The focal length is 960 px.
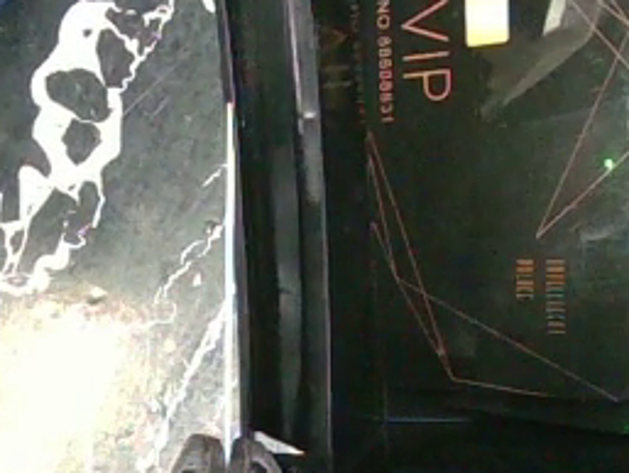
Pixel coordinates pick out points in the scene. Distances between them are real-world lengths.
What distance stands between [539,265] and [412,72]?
0.05 m

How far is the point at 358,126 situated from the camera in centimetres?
19.6

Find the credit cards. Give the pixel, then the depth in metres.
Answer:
[515,162], 0.192 metres

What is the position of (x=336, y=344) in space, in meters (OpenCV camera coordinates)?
(0.004, 0.019, 0.171)

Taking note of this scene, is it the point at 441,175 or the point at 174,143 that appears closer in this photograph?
the point at 441,175

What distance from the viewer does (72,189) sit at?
0.738 ft

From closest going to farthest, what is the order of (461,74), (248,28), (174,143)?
(248,28) < (461,74) < (174,143)

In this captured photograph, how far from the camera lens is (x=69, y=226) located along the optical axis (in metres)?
0.23

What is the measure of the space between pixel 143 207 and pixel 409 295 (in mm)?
66

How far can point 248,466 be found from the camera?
127mm

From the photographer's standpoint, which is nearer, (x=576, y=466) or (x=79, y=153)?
(x=576, y=466)

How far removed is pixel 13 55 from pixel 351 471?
0.415 ft

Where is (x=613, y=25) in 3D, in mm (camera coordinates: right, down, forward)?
(54, -38, 184)

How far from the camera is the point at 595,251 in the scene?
7.35 inches

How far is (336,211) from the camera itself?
0.17 meters

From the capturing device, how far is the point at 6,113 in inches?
8.91

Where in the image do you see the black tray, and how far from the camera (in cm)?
[270,236], 16.3 cm

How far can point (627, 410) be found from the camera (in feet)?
0.61

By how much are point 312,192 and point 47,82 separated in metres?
0.09
